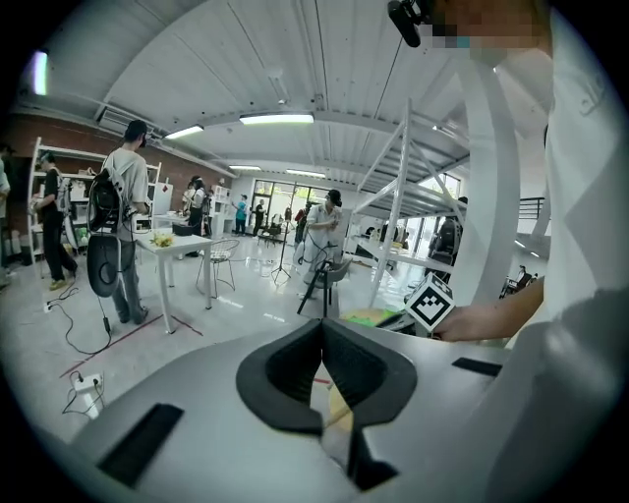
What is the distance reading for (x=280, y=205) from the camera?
4866 millimetres

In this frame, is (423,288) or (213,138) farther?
(213,138)

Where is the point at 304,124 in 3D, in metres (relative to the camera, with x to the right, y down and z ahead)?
(-0.250, -2.413, 2.343)

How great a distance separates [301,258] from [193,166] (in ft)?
16.027

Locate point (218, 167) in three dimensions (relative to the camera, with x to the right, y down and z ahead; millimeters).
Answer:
(-3437, -2875, 4231)

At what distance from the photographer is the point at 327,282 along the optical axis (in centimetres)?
175.7

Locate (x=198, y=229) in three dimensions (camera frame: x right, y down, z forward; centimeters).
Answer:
(-246.4, -41.9, 257.5)

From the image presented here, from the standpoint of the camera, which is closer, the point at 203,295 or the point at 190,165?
the point at 203,295

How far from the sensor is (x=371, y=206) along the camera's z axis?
1.716 metres

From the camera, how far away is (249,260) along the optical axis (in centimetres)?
327.9

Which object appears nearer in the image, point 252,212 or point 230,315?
point 230,315

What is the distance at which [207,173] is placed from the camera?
13.848ft

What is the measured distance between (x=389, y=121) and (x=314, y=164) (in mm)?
2422

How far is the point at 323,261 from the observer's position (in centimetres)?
209.9

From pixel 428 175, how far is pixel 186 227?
262.9 centimetres

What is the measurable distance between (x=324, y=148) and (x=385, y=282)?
3349mm

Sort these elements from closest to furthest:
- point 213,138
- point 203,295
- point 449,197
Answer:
point 449,197 < point 203,295 < point 213,138

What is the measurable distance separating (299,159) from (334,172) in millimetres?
1162

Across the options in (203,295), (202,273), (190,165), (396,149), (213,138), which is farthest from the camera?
(190,165)

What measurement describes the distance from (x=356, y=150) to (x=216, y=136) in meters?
3.491

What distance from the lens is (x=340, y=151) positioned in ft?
10.699

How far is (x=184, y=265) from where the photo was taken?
2.132m

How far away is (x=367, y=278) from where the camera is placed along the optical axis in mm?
1660
